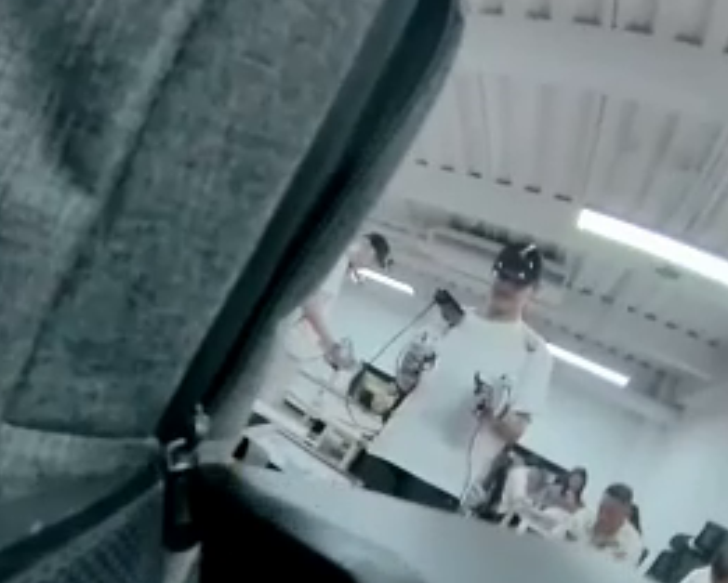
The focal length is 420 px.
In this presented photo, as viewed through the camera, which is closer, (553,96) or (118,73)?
(118,73)

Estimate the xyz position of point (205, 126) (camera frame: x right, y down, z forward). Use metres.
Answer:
(-0.028, -0.032, 0.073)

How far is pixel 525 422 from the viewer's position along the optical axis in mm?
1420

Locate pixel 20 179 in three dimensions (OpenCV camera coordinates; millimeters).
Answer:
(-59, -20, 56)

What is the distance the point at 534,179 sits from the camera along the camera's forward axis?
3.45 m

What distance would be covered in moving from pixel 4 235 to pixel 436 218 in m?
4.69

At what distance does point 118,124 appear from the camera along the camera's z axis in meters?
0.06

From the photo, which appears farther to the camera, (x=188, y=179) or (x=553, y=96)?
(x=553, y=96)

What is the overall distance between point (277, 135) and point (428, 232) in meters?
4.68

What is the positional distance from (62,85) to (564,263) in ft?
14.91

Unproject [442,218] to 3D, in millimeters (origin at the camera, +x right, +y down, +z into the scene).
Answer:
(810, -725, 4569)

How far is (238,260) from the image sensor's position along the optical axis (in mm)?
86

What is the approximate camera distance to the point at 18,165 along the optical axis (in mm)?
55

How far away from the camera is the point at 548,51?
2.05 meters

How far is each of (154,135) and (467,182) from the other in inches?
154.76

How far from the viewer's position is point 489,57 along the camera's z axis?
2153 mm

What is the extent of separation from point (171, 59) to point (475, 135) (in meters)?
3.48

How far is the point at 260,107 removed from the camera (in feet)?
0.26

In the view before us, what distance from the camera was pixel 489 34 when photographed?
2.15 metres

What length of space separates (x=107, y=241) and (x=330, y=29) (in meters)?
0.06
